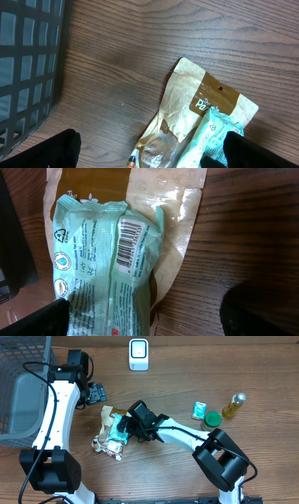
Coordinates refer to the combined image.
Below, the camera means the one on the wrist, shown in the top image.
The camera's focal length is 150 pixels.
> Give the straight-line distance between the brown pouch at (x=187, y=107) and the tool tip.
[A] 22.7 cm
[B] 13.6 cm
B
